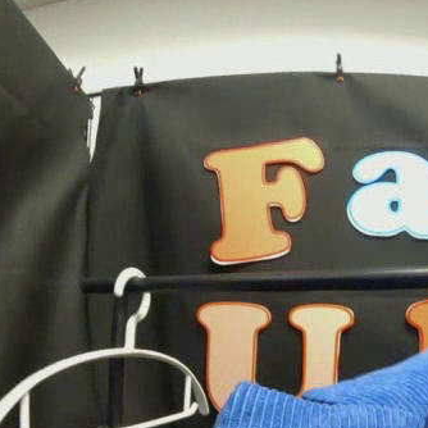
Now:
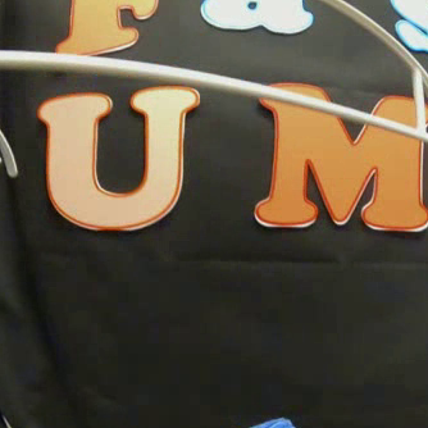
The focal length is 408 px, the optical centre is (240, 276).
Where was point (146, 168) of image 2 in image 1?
[306, 376]
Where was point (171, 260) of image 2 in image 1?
out of view
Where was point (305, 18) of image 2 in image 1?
out of view
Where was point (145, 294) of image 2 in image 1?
out of view
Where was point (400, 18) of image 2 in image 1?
out of view
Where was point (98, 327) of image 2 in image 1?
out of view
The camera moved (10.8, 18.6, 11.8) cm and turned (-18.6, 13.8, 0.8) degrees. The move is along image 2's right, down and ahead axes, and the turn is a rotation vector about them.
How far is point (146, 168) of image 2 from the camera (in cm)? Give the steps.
In image 1: (306, 376)
Lens distortion: too large to triangulate
Estimated depth ≈ 71.7 cm
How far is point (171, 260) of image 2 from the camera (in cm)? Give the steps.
In image 1: out of view, so can't triangulate
Estimated depth ≈ 77.1 cm
